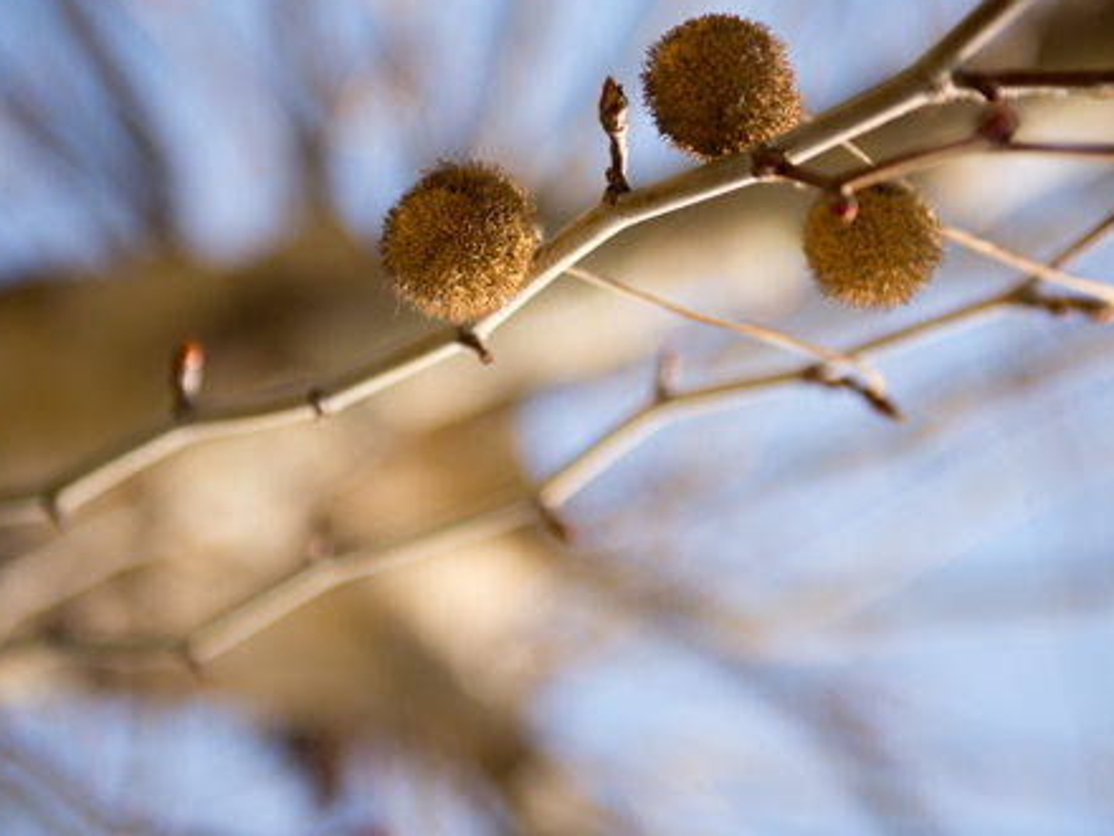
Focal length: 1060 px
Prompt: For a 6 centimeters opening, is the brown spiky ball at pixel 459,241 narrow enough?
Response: Yep.

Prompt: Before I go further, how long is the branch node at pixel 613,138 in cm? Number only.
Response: 1.8

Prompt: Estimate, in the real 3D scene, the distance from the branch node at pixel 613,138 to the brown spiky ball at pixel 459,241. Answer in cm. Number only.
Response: 2.9

